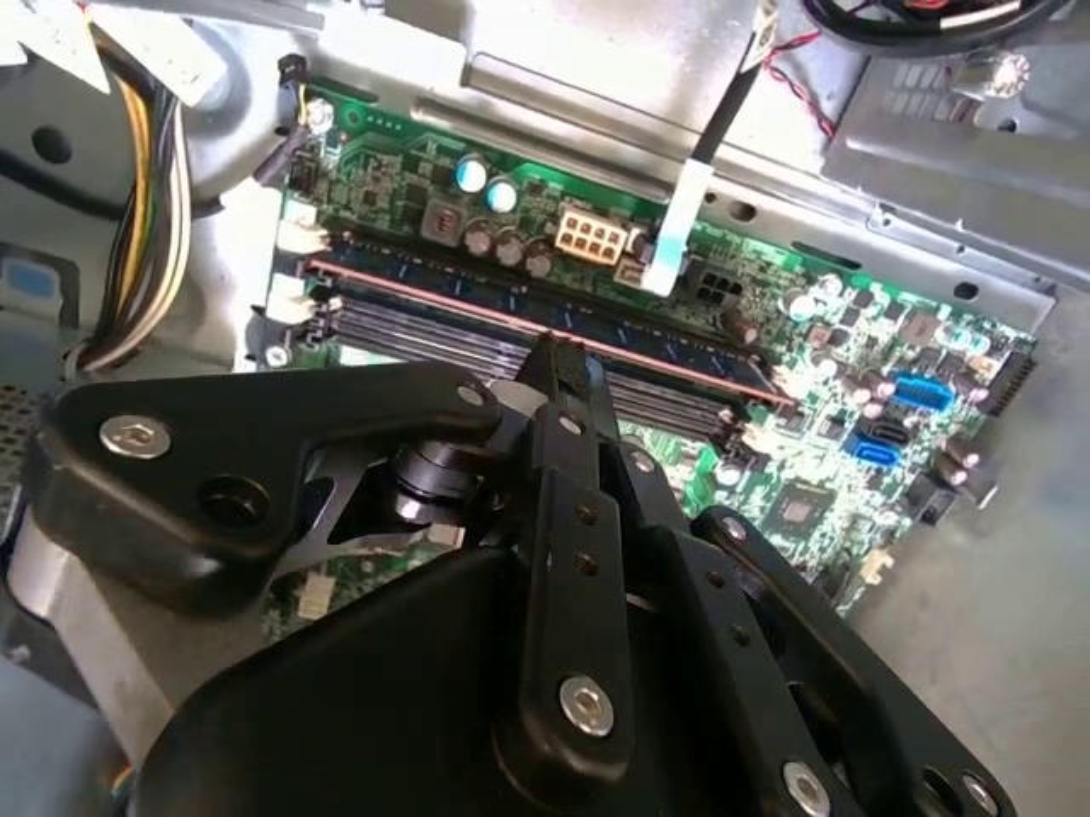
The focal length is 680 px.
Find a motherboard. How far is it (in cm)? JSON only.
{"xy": [883, 400], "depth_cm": 22.8}
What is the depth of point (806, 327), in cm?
21.6
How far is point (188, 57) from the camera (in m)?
0.150
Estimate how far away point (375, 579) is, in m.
0.253
